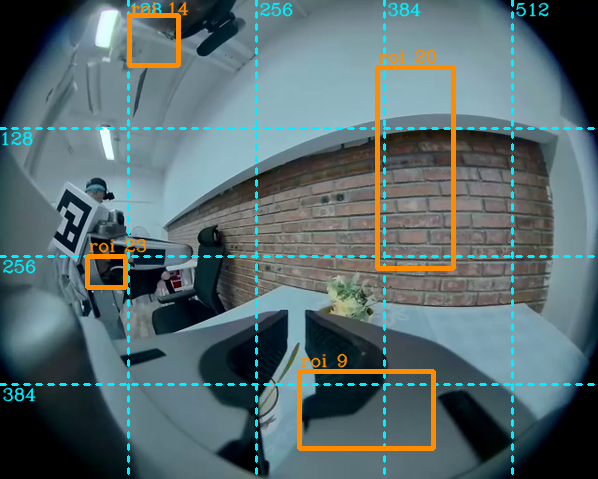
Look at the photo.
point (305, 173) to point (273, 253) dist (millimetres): 468
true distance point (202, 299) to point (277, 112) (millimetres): 1399
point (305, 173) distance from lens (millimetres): 664
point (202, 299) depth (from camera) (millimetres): 993
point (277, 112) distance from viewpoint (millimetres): 569
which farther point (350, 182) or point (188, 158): point (188, 158)
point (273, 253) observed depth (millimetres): 812
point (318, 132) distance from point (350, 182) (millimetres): 243
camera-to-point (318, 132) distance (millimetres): 467
